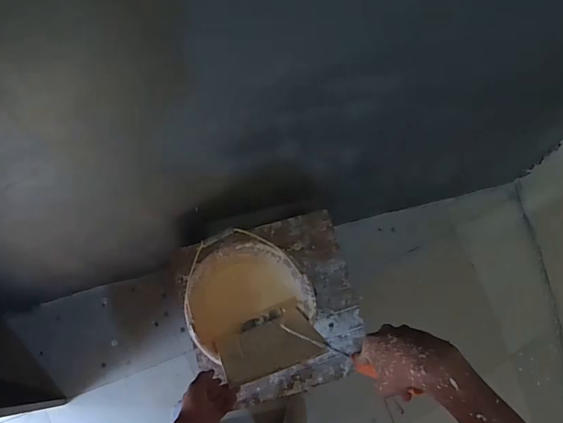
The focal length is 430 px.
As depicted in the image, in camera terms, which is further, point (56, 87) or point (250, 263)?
point (250, 263)

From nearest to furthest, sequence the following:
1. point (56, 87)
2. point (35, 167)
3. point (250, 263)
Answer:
point (56, 87) < point (35, 167) < point (250, 263)

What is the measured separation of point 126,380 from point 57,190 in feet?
2.914

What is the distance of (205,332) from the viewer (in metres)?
0.913

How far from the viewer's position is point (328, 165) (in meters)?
1.079

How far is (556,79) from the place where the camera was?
107.5 centimetres

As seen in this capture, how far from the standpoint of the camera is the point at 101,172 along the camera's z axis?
0.798 metres

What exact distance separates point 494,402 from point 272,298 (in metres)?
0.661

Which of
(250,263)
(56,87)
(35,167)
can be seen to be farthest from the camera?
(250,263)

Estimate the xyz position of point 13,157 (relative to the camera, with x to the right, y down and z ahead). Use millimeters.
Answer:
(-502, -117, 691)

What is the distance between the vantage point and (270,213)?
1.169m

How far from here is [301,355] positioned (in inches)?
29.41

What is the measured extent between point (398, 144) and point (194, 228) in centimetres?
61.5

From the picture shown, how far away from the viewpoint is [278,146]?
2.955 ft

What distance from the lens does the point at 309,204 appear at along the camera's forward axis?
1224mm

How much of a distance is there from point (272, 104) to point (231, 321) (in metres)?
0.485

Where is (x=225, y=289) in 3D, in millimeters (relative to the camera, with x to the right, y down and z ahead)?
(-124, 174, 938)

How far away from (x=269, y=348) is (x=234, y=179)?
0.392 meters

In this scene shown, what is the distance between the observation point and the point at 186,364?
1.450m

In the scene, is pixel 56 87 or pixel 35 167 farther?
pixel 35 167

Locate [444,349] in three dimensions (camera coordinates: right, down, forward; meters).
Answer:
(0.162, 0.129, 0.379)

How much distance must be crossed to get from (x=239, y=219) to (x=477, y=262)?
1.092 meters
